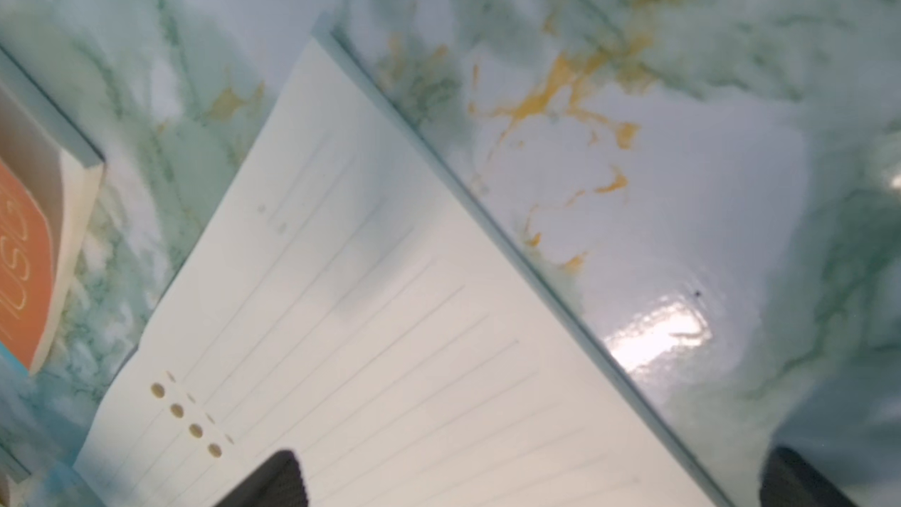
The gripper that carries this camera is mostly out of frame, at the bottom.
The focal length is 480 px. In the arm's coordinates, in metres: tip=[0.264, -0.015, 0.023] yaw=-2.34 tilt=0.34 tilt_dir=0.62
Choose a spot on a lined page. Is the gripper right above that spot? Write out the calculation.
Lined page: at (354, 334)
Spot straight below the gripper: (540, 413)
Offset right in the picture ~ -0.050 m
Offset up in the picture ~ 0.009 m
Picture right, in the arm's axes = (cos(yaw), sin(yaw)) = (cos(-2.34), sin(-2.34)) = (-0.696, -0.718)
Picture up, in the arm's axes = (-sin(yaw), cos(yaw)) = (0.718, -0.696)
Move = offset right * picture right + offset up * picture up = -0.050 * (-0.696, -0.718) + 0.009 * (0.718, -0.696) = (0.041, 0.030) m
Target = tip + move = (0.264, -0.015) + (0.041, 0.030) = (0.305, 0.015) m
Distance to move = sqrt(0.041**2 + 0.030**2) = 0.051 m
Lined up (within 0.02 m)? 0.051 >= 0.02, so no
